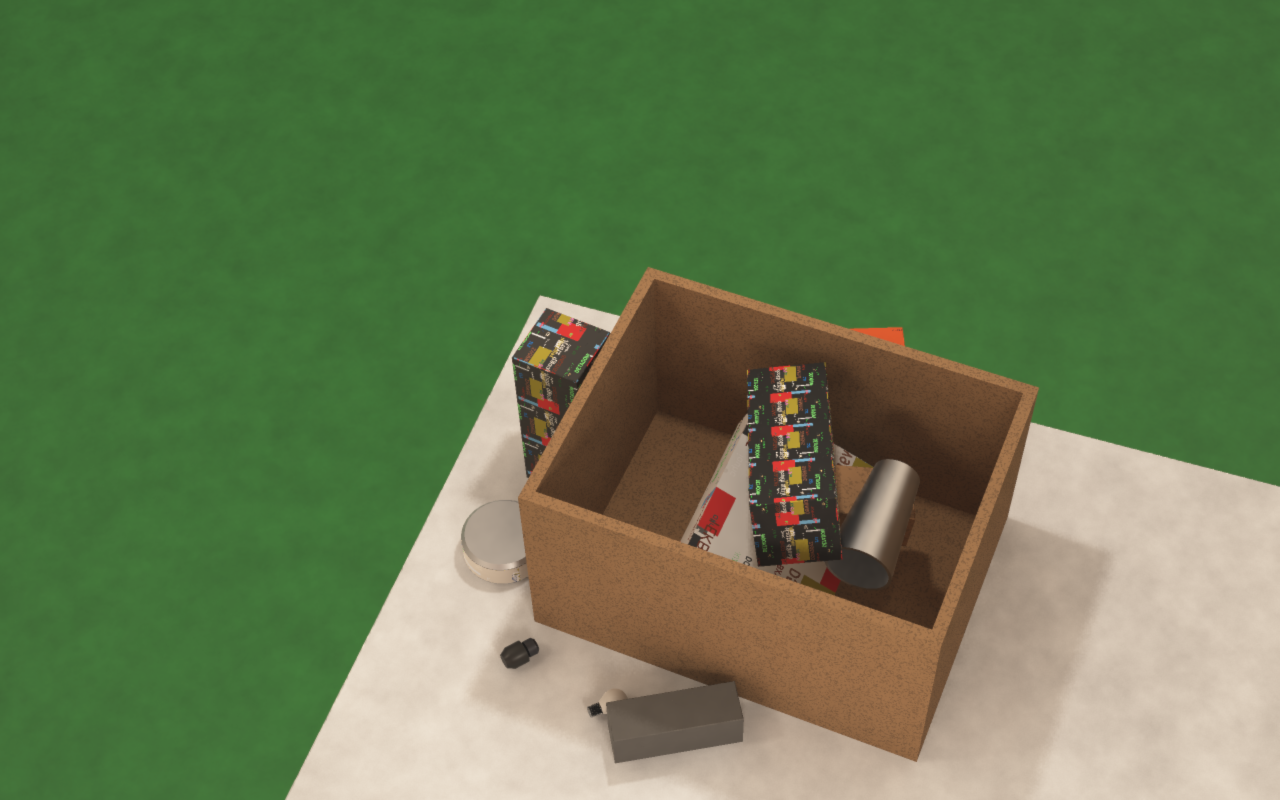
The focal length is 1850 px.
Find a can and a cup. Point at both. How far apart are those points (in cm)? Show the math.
Can: at (495, 542), depth: about 187.2 cm
Cup: at (876, 526), depth: about 170.7 cm
Gap across the image: about 36.5 cm
Depth gap = 187.2 - 170.7 = 16.5 cm
Total distance = sqrt(gap across the image^2 + depth gap^2) = sqrt(36.5^2 + 16.5^2) = 40.1 cm
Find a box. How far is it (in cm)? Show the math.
Position in the image: (792, 466)
Edges: (749, 467), (834, 461)
Span in pixels = sqrt((834 - 749)^2 + (467 - 461)^2) = 85 px
Physical span: about 7.7 cm
Depth = focal length * physical span / span in pixels = 1850 * 7.7 / 85 = 167.6 cm
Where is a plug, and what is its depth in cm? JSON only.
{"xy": [519, 653], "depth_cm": 180.9}
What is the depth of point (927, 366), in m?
1.767
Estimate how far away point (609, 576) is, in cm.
172.3
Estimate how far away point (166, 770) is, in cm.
270.3
